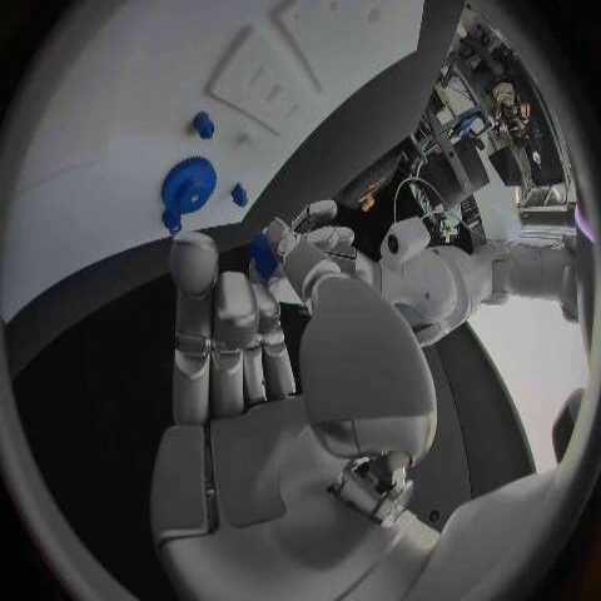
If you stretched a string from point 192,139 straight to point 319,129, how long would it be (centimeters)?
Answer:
19.3
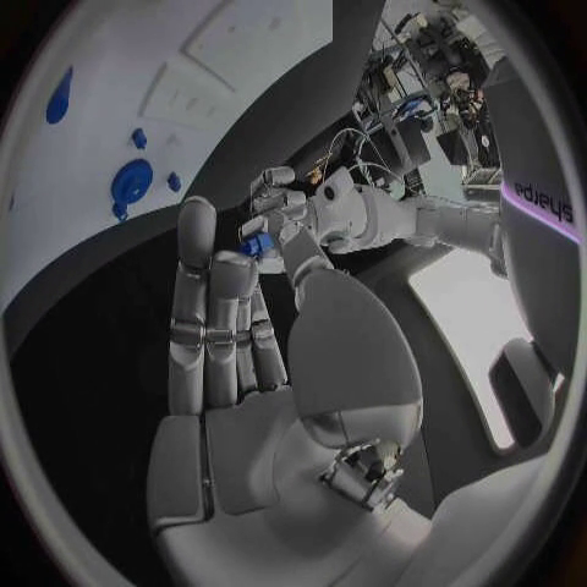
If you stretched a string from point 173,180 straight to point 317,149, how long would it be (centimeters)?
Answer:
142.4
